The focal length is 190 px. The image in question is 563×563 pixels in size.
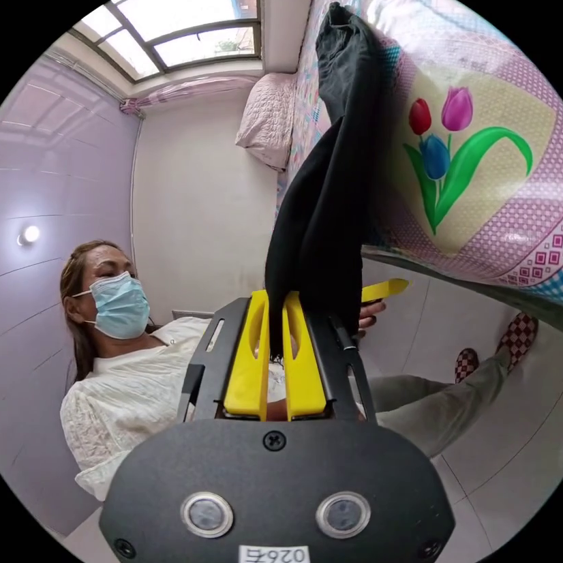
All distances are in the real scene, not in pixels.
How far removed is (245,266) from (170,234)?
1.388 metres

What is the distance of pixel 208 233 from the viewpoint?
9.378 ft

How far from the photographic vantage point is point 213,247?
293.1 cm

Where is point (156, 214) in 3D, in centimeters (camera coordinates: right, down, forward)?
(-207.4, -115.5, 273.0)

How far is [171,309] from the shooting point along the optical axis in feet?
10.852

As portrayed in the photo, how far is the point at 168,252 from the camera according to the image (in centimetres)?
294.8

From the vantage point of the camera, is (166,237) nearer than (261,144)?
No

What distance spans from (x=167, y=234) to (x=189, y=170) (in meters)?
1.092

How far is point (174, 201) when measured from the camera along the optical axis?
2.676 m

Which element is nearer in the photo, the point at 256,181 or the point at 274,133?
the point at 274,133

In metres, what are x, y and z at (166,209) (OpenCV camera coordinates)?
(-1.858, -1.200, 2.712)

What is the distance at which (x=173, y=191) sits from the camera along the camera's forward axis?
8.588ft

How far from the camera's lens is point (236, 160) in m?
2.501

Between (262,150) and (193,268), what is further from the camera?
(193,268)

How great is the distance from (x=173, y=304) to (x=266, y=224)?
2.250 m

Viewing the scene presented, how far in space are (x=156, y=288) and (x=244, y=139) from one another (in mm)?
2890

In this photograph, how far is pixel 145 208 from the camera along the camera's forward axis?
2.691 metres

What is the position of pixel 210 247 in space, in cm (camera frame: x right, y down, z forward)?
(-113.0, -54.9, 293.1)

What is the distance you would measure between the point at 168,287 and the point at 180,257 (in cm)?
65.7

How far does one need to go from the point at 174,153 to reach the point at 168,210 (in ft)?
3.129

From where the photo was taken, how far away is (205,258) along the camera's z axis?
2.993m
